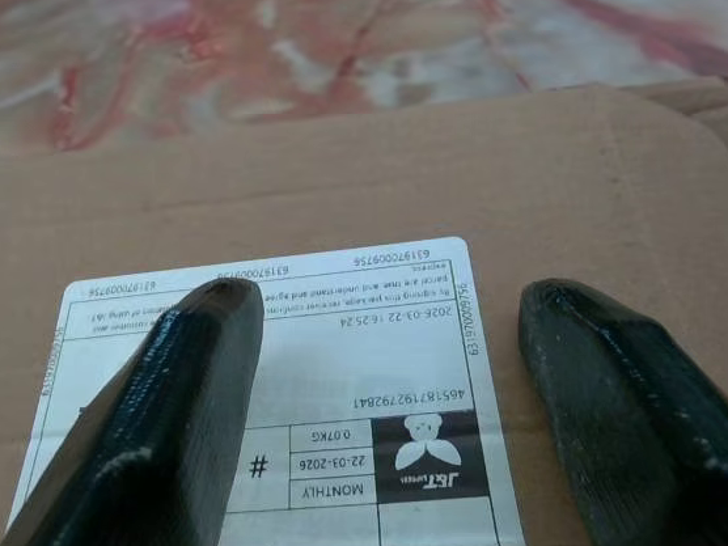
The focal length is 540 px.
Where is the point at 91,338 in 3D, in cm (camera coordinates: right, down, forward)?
(-7.1, 1.7, 13.5)

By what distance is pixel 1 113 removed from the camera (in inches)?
8.07

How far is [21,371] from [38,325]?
0.043ft

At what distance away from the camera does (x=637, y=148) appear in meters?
0.148

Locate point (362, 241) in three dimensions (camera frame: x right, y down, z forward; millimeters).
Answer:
(-1, -8, 141)

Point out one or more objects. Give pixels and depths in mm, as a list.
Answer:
- white shipping label [360,380]: 119 mm

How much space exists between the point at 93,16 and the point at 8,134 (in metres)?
0.080

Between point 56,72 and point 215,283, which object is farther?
point 56,72

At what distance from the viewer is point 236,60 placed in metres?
0.201

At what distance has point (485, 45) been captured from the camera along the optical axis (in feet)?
0.607

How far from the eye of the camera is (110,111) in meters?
0.194

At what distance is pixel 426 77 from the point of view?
179mm

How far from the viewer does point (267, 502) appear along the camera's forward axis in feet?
0.346

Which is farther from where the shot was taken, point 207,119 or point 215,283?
point 207,119

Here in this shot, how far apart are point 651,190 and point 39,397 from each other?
16.3 cm

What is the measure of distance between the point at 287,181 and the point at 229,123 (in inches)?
1.55

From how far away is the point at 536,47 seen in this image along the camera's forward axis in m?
0.181

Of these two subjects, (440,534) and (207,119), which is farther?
(207,119)
